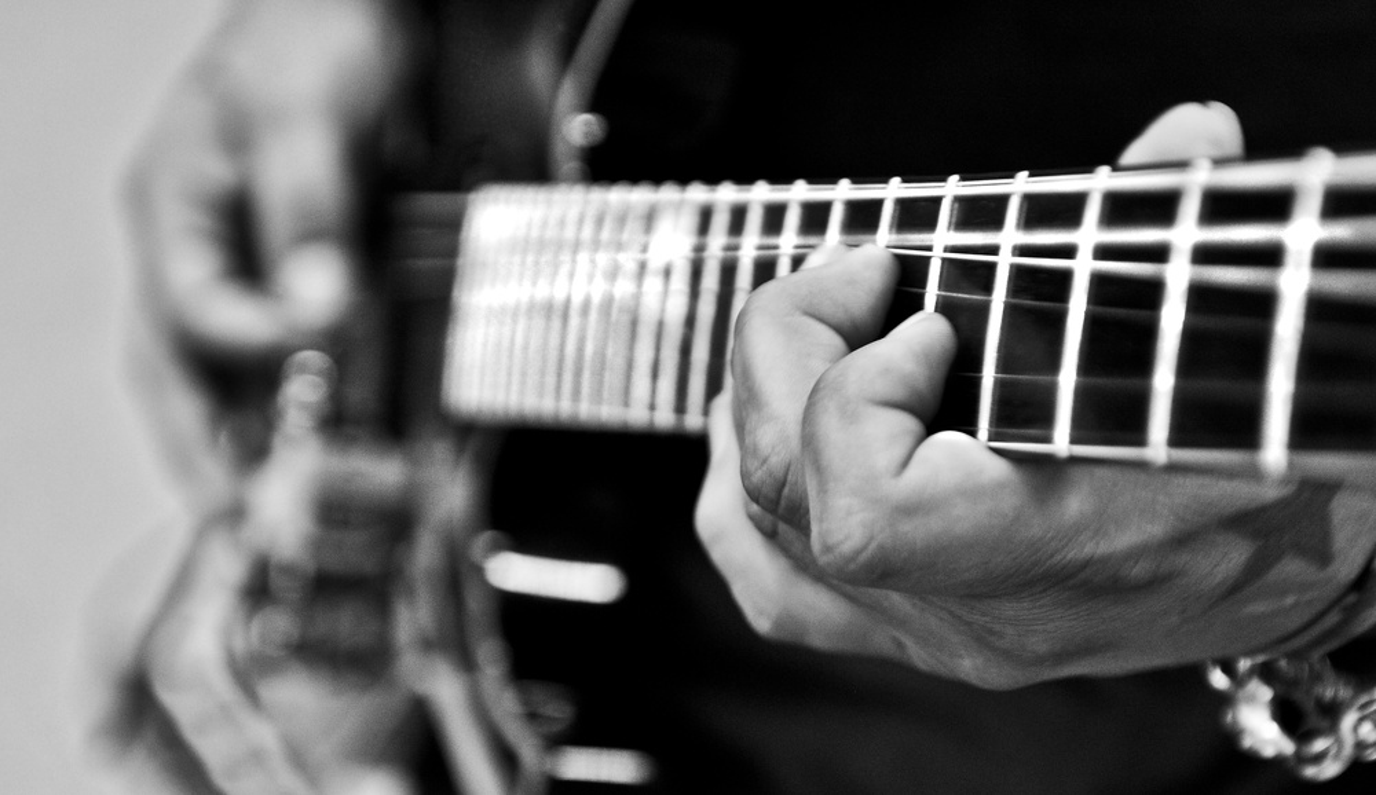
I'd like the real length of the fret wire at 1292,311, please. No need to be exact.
44mm
